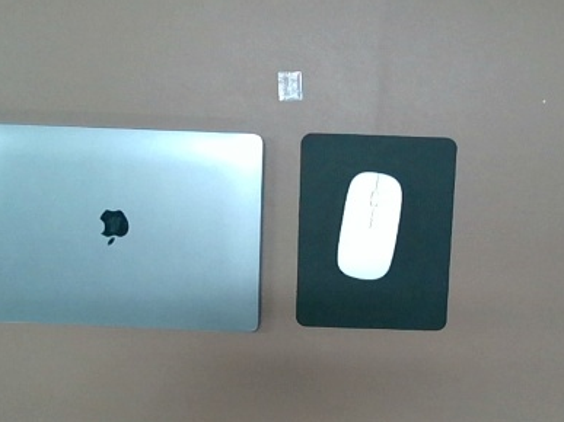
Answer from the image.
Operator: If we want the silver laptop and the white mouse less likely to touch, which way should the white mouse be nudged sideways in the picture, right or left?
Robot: right
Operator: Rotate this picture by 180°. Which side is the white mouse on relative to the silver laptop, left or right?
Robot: left
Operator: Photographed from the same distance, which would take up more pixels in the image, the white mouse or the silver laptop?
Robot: the silver laptop
